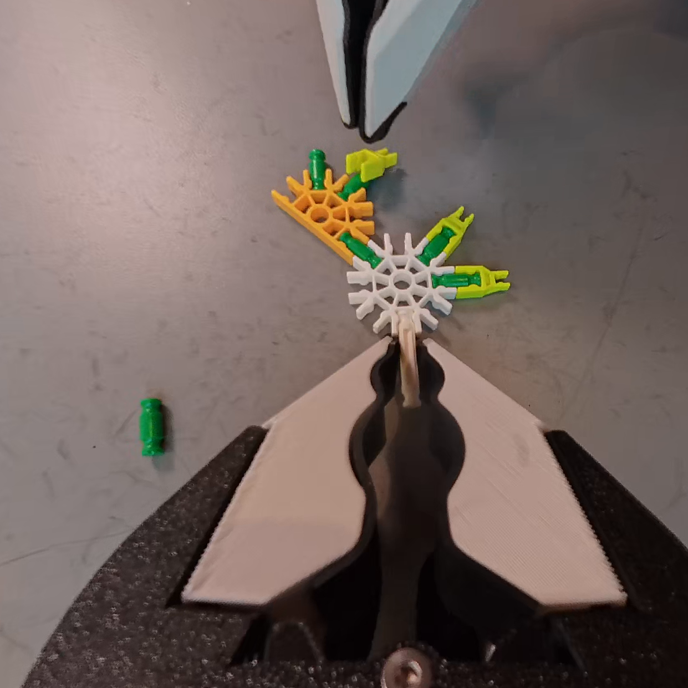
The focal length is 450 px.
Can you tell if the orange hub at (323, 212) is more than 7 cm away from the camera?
yes
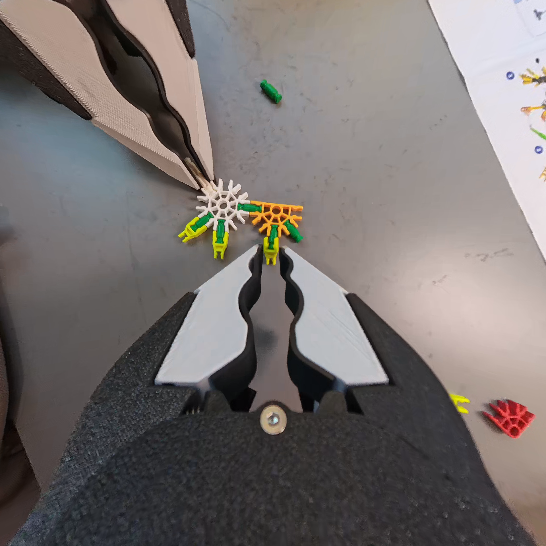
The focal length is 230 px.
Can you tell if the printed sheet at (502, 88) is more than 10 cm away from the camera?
yes
